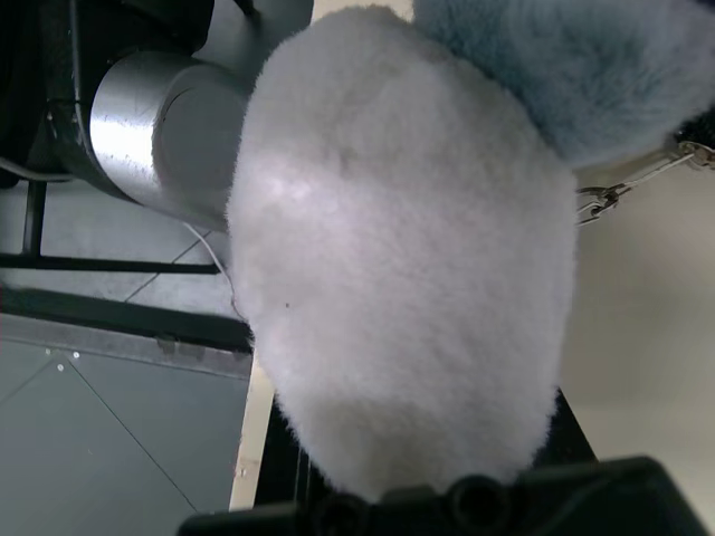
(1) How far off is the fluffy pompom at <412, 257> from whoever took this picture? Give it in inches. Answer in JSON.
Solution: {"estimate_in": 2.3}
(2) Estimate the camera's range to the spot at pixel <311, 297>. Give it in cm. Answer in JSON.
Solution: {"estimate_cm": 6.4}
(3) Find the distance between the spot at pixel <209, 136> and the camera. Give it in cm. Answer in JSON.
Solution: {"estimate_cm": 23.7}
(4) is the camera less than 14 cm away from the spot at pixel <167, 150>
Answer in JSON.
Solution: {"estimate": false}
